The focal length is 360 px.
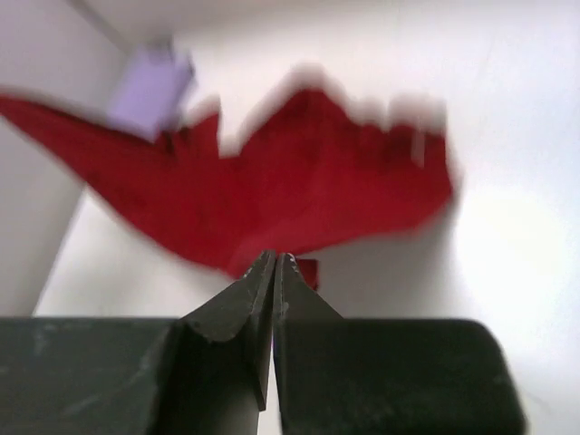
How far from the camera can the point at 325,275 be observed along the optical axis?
44.9 cm

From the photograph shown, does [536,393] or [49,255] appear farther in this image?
[49,255]

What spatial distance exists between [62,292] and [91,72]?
50.5 centimetres

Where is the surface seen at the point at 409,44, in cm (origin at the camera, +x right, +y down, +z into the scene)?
(16.9, -25.4, 50.1)

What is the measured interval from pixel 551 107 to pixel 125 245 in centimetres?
67.7

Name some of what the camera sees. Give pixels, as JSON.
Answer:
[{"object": "shirt", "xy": [298, 195]}]

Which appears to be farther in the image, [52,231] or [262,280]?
[52,231]

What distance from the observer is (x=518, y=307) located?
34.0 cm

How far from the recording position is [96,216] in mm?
740

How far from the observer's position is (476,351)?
0.03 m

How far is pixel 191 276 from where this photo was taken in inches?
21.90

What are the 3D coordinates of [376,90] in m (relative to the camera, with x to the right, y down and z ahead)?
(0.123, -0.189, 0.503)

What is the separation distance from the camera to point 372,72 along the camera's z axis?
51.6cm

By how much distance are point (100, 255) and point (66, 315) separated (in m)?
0.13

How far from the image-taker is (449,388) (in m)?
0.03

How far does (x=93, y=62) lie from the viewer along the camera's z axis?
32.50 inches

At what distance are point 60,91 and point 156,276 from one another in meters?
0.51

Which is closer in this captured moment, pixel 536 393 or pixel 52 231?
pixel 536 393
